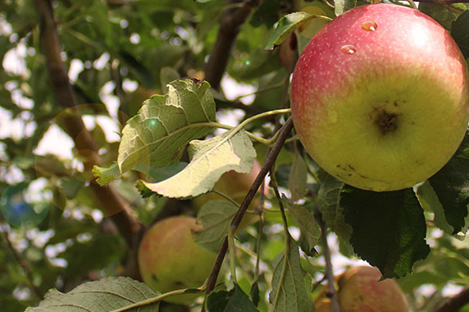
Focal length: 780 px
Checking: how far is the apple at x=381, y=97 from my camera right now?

Approx. 31.3 centimeters.

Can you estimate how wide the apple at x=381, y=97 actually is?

Approx. 7.3 centimeters.

